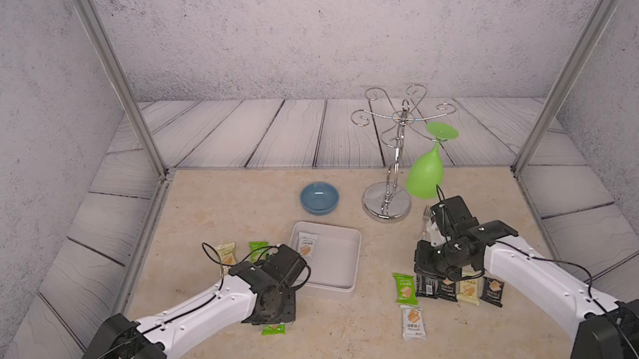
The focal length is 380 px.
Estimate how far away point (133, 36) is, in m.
0.937
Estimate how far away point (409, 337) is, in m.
0.876
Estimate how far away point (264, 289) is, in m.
0.604
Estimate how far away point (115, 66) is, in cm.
97.4
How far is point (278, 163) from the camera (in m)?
1.266
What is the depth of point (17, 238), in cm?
67.7
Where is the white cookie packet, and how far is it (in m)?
(414, 326), 0.882 m
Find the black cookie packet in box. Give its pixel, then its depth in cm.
(492, 289), 94.2 cm
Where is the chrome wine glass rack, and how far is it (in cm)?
(388, 201), 112.6 cm
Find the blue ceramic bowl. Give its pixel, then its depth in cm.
(318, 199), 114.2 cm
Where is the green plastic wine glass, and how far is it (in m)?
(424, 174), 0.898 m
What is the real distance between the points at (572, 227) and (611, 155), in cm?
22.9
